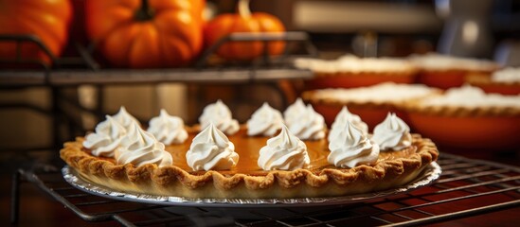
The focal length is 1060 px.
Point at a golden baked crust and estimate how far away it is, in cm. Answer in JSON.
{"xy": [253, 183], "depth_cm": 67.6}
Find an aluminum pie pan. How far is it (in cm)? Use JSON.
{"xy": [295, 201], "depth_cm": 67.2}
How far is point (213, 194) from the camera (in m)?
0.69
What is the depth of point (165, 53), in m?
0.97
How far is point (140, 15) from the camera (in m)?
0.96
